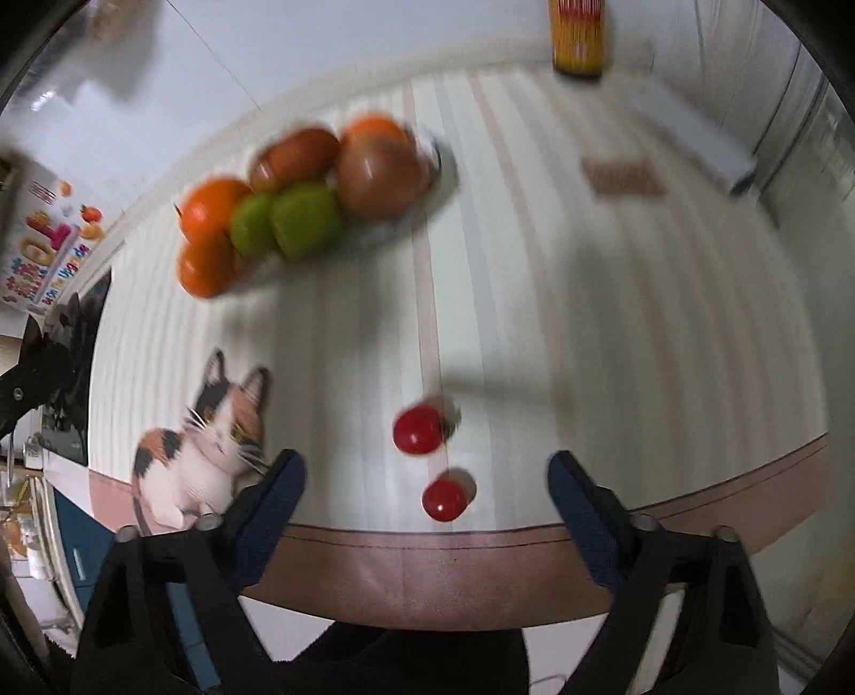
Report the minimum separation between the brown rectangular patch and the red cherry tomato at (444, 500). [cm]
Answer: 24.2
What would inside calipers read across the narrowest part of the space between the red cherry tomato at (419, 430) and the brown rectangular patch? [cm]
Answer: 21.3
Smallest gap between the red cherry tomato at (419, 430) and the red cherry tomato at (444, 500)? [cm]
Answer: 1.7
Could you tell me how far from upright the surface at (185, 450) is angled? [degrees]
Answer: 90
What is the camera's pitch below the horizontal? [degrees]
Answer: 69
